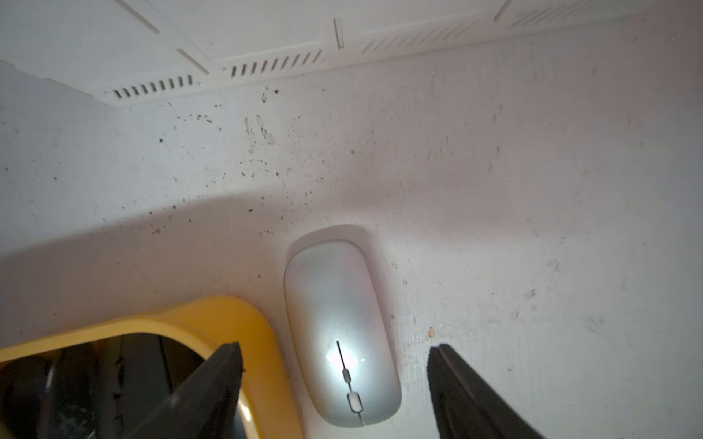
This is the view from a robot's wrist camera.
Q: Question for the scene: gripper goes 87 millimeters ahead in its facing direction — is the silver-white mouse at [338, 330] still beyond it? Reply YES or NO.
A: NO
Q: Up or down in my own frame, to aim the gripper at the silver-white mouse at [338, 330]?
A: down
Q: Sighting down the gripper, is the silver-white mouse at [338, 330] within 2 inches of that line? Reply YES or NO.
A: YES
